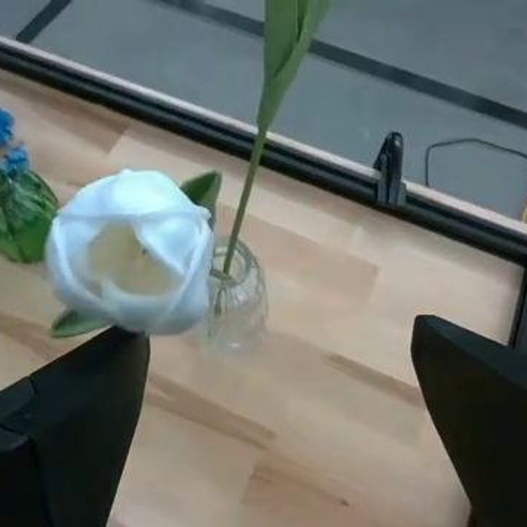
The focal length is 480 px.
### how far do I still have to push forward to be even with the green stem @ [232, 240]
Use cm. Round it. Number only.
18

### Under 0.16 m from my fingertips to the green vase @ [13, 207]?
no

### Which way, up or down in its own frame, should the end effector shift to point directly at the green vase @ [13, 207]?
down

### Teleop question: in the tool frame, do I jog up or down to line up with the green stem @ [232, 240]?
down

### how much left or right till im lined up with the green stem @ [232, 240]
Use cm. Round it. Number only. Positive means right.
-2

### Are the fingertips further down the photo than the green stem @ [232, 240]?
yes

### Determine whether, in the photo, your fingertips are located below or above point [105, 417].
above

